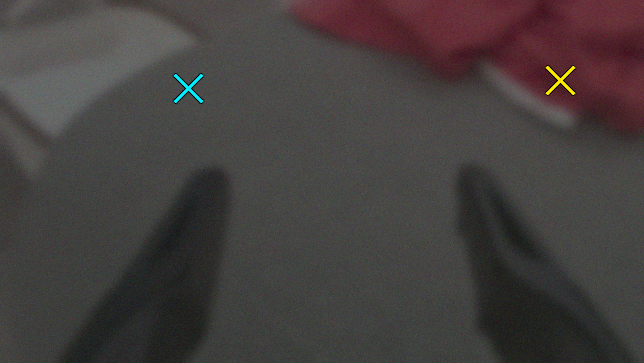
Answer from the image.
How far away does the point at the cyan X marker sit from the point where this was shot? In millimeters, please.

266 mm

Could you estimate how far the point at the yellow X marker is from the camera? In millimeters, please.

261 mm

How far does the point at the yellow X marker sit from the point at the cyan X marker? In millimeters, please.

172 mm

